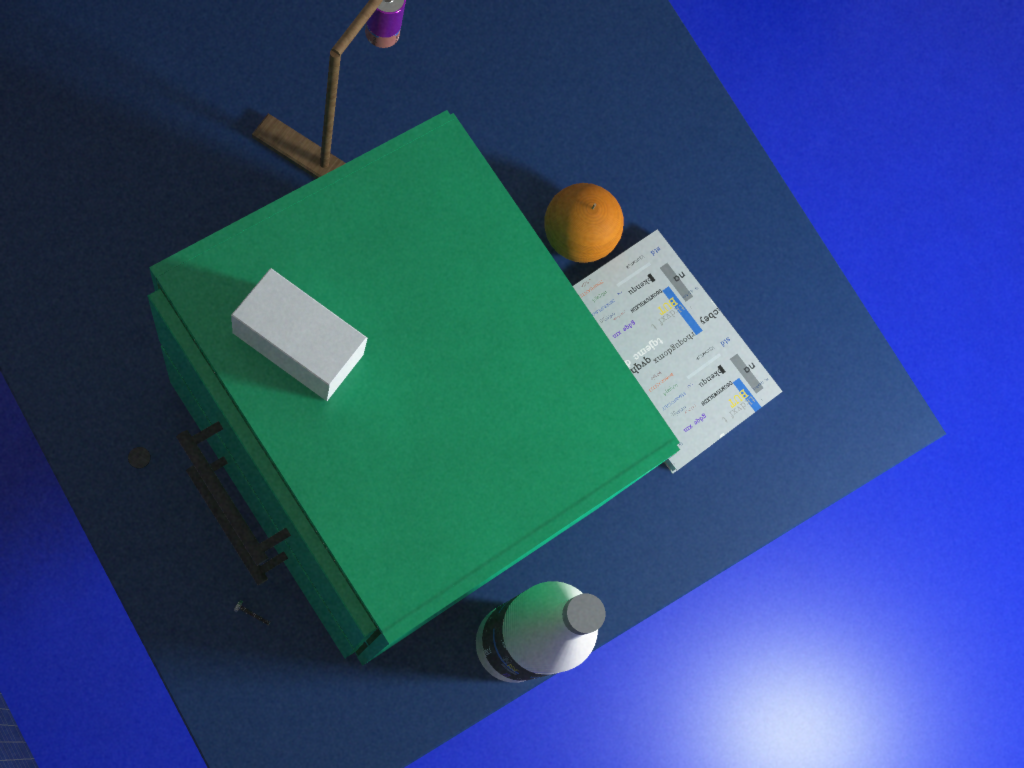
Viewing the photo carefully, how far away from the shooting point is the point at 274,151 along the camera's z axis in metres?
1.35

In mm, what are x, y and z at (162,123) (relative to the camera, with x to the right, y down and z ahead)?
(-364, -272, 1339)

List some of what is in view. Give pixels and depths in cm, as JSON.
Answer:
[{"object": "block", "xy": [298, 334], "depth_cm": 96.6}, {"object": "book", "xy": [676, 345], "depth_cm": 135.9}]

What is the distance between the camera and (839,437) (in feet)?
4.54

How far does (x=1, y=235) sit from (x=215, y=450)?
1.025ft

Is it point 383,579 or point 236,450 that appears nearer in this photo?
point 383,579

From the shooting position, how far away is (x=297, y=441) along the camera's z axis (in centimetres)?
99.1

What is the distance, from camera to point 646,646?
1921 mm

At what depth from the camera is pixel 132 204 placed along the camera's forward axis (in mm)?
1309

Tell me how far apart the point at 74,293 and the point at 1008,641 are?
1517 mm

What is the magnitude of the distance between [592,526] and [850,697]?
850 millimetres

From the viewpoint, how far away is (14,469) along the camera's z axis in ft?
5.98

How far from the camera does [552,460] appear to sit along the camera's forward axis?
3.360ft

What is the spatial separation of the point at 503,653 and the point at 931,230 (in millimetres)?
1392

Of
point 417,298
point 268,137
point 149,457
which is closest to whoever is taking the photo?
point 417,298

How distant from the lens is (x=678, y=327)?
1.36 metres

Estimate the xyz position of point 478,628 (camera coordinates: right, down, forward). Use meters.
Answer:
(-0.033, 0.239, 1.257)

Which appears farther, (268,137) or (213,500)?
(268,137)
